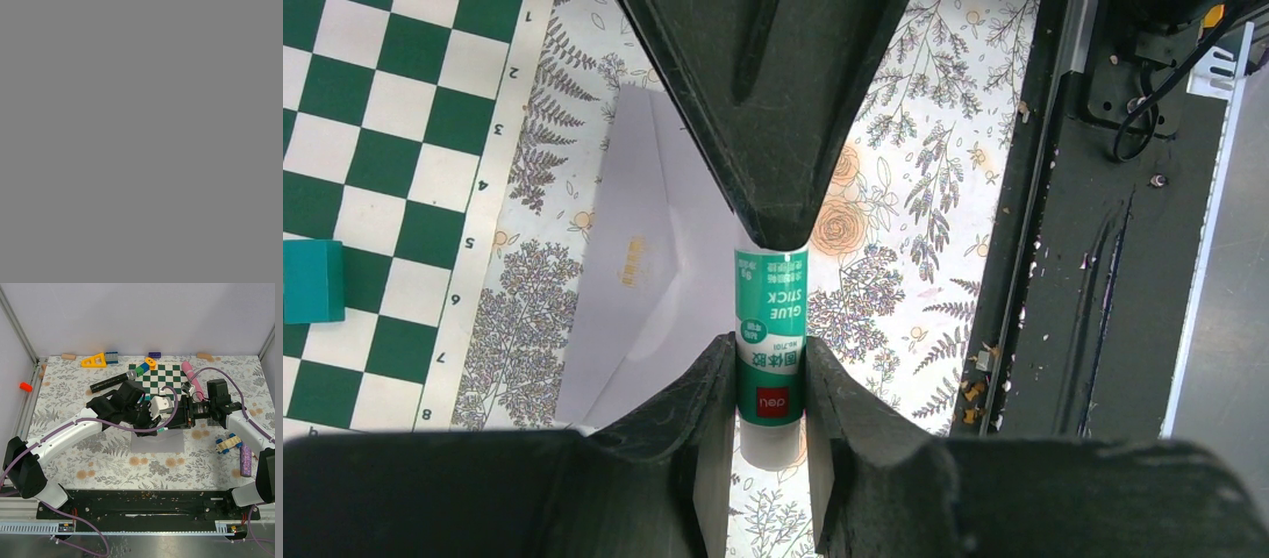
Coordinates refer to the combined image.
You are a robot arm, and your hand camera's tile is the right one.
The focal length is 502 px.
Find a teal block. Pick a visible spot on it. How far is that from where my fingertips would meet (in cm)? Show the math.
Where the fingertips would meet: at (771, 347), depth: about 14.9 cm
Teal block: at (311, 282), depth: about 29.3 cm
Forward = object depth - fingertip depth = 29.3 - 14.9 = 14.4 cm
Right of the fingertips: about -27.5 cm
Down from the fingertips: about -1.9 cm
Total distance = sqrt(forward^2 + right^2 + down^2) = sqrt(14.4^2 + (-27.5)^2 + (-1.9)^2) = 31.1 cm
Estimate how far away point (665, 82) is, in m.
0.096
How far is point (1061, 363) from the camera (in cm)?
34.7
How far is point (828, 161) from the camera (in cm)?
10.8
